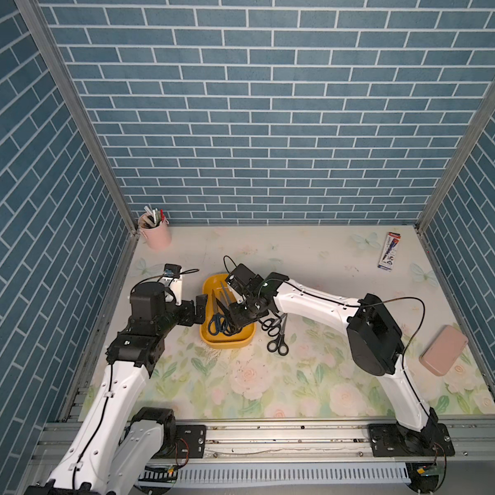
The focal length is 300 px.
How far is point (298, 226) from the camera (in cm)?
127.3
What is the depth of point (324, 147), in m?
1.00
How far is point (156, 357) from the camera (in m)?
0.57
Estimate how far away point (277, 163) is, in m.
1.05
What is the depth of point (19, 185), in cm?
68.9
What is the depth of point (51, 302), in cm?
79.9
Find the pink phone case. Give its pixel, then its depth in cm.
(442, 352), 90.0 cm
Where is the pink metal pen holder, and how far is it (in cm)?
(159, 237), 109.8 cm
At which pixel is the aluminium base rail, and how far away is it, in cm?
(234, 444), 76.0 cm
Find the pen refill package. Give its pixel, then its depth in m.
(387, 258), 1.118 m
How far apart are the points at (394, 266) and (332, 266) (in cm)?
22.7
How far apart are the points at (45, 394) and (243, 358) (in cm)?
51.5
